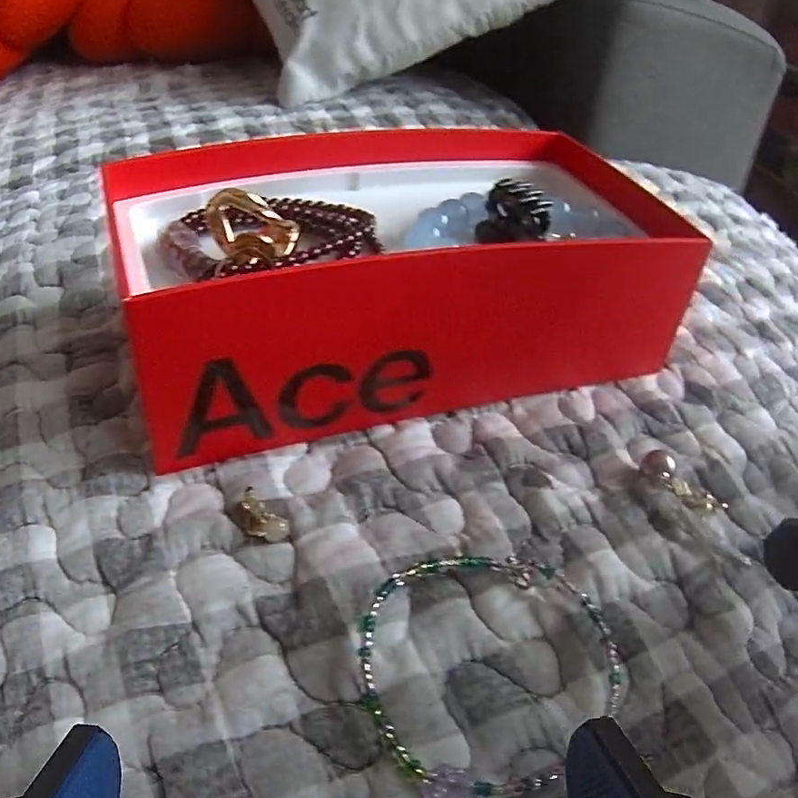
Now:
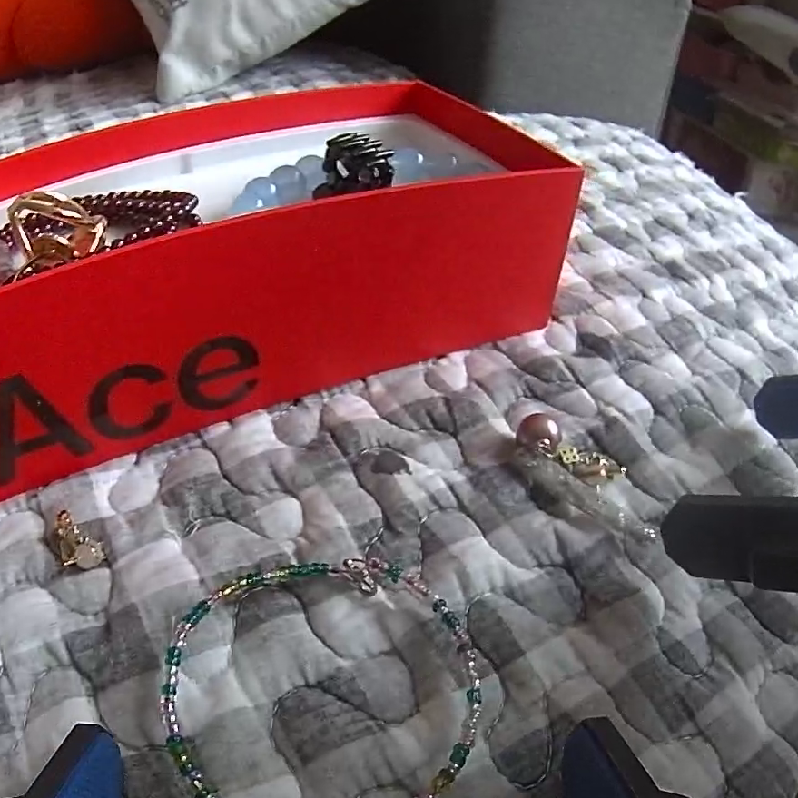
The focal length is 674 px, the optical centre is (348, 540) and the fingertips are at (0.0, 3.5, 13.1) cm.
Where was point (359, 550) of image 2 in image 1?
[513, 550]
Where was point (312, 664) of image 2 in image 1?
[479, 643]
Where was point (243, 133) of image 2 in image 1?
[405, 160]
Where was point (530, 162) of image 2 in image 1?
[669, 230]
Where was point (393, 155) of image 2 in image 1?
[551, 205]
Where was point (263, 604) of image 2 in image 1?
[435, 588]
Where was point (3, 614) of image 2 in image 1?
[191, 575]
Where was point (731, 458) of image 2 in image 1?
out of view
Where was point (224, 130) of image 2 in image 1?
[388, 155]
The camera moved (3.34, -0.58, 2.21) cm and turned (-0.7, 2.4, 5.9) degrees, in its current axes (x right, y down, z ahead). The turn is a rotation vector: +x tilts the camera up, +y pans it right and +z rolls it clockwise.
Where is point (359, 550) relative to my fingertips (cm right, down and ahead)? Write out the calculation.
Same point in image 1: (513, 550)
Lens distortion: small
Corrected for the turn = (513, 550) rotated by (0.7, -2.4, -5.9) degrees = (483, 526)
Disparity in x = 483 - 359 = 124 px
Pixels from centre = 483 - 348 = 135 px
Depth = (focal length · move right - pixels from centre · move ahead) / disparity = (674 · 3.34 - 135 · 2.21) / 124 = (2251.16 - 298.35) / 124 = 1952.81 / 124 = 15.7 cm
Right of the camera = (x - centre x) · depth / focal length = (359 - 348) · 15.7 / 674 = 0.3 cm
Down from the camera = (y - centre y) · depth / focal length = (550 - 540) · 15.7 / 674 = 0.2 cm
From the fingertips = (right, down, depth) - fingertips = (0.3, 0.2, 15.7) - (0.0, 3.5, 13.1) = (0.3, -3.3, 2.6) cm
Would closing now pinch that exact spot? no
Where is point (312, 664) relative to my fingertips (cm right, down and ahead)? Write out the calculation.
Same point in image 1: (479, 643)
Lens distortion: small
Corrected for the turn = (479, 643) rotated by (0.7, -2.4, -5.9) degrees = (459, 621)
Disparity in x = 459 - 312 = 147 px
Pixels from centre = 459 - 348 = 111 px
Depth = (focal length · move right - pixels from centre · move ahead) / disparity = (674 · 3.34 - 111 · 2.21) / 147 = (2251.16 - 245.31) / 147 = 2005.85 / 147 = 13.6 cm
Right of the camera = (x - centre x) · depth / focal length = (312 - 348) · 13.6 / 674 = -0.7 cm
Down from the camera = (y - centre y) · depth / focal length = (664 - 540) · 13.6 / 674 = 2.5 cm
From the fingertips = (right, down, depth) - fingertips = (-0.7, 2.5, 13.6) - (0.0, 3.5, 13.1) = (-0.7, -1.0, 0.5) cm
Would closing now pinch that exact spot? maybe
